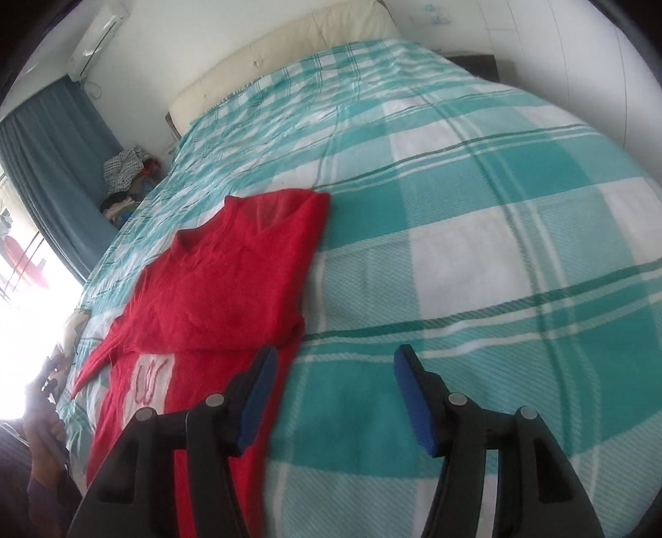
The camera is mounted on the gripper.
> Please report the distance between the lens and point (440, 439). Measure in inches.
Close to 2.4 inches.
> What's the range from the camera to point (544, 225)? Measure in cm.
Approximately 12.6 centimetres.
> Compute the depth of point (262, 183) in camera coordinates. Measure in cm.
34.8 centimetres.
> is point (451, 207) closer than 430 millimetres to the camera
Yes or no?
yes
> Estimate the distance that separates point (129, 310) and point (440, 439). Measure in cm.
It comes to 49.3 centimetres.
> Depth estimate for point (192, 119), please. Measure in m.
1.272 metres or so.
